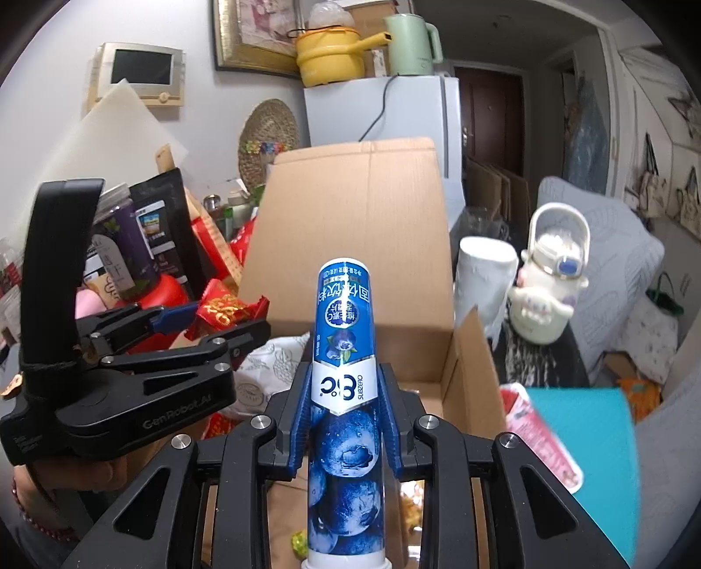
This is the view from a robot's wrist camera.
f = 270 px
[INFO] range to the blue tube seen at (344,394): 94 millimetres
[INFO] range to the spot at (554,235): 261 millimetres
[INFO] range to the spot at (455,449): 62 millimetres
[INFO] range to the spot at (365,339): 109 millimetres
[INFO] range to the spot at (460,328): 222 millimetres
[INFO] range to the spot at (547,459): 174 millimetres
